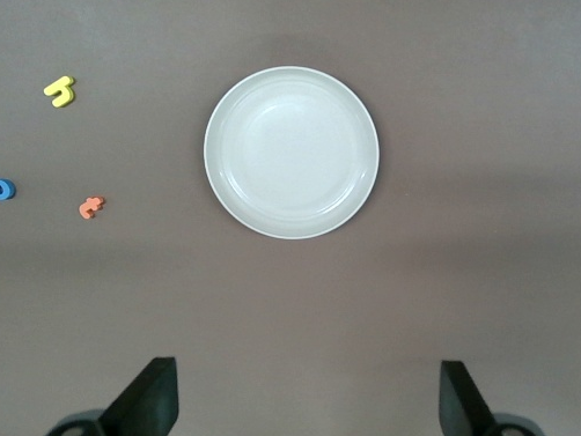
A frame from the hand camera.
How far should you strafe to line up with the empty beige plate at x=292, y=150?
left: 4.4 centimetres

Where is the empty beige plate at x=292, y=150 vertically relative to where my hand is pointing, in the wrist camera image?
up: 8.4 centimetres

Distance of the empty beige plate at x=292, y=150 from the lens?
around 52.8 centimetres

